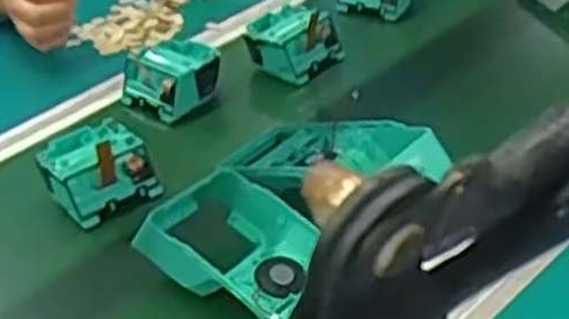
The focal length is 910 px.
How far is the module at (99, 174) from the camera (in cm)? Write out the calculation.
Edge pixels: (49, 193), (146, 147)
Physical size ≈ 8.5 cm
Size in the image = √((146 − 49)² + (193 − 147)²) = 107 px
Distance from the camera = focal length × physical size ÷ size in the image = 910 × 8.5 ÷ 107 = 72.3 cm
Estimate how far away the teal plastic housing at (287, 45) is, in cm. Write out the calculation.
Edge pixels: (251, 60), (336, 26)
Physical size ≈ 8.8 cm
Size in the image = √((336 − 251)² + (60 − 26)²) = 92 px
Distance from the camera = focal length × physical size ÷ size in the image = 910 × 8.8 ÷ 92 = 87.0 cm
